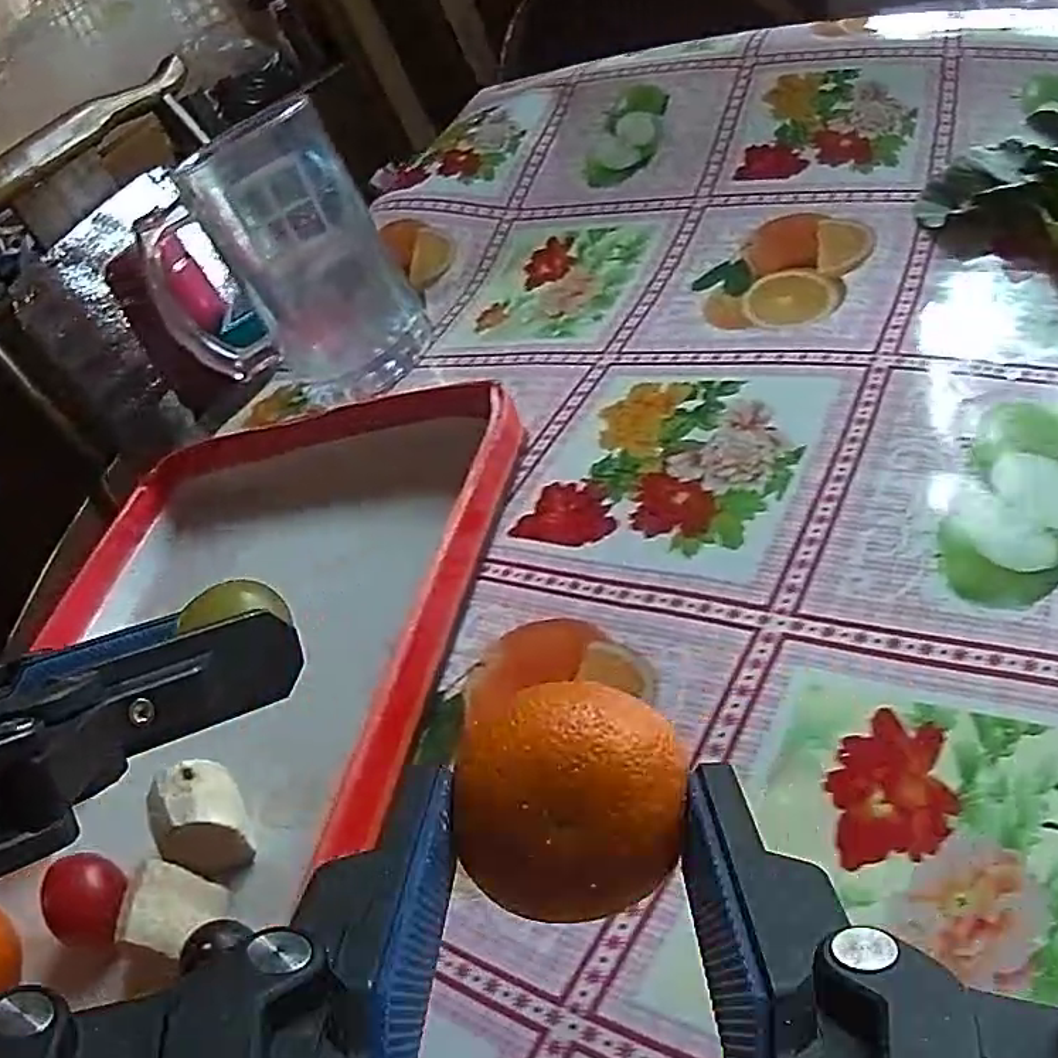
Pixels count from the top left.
Q1. The tray at (x=363, y=510) is fixed in place; which horizontal direction should the red tomato at (x=87, y=887) be shifted to reach it?
A1. Right

Q2. Relative to the red tomato at (x=87, y=887), is the orange at (x=567, y=791) on the left or the right in the image?
A2. Right

Q3. quick depth q: does the red tomato at (x=87, y=887) need to go farther from the cam or closer to the cam to get to the orange at (x=567, y=791)?
A3. Closer

Q4. Moving the tray at (x=363, y=510) so it sits at the orange at (x=567, y=791): farther from the camera, or closer to the camera?
A4. Closer

Q5. Would the gripper, opening to 50 mm, be wide enough for the orange at (x=567, y=791)? Yes or no?
A5. Yes

